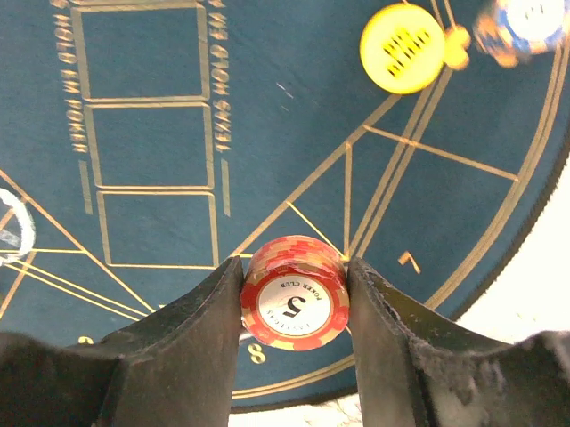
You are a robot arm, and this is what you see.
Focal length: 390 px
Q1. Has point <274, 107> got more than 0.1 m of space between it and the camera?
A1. Yep

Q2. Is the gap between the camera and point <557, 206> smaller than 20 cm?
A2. Nope

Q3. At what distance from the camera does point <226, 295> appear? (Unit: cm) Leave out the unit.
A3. 10.8

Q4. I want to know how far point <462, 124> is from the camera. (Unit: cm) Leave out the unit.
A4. 25.1

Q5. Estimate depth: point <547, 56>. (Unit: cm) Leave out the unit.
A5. 23.4

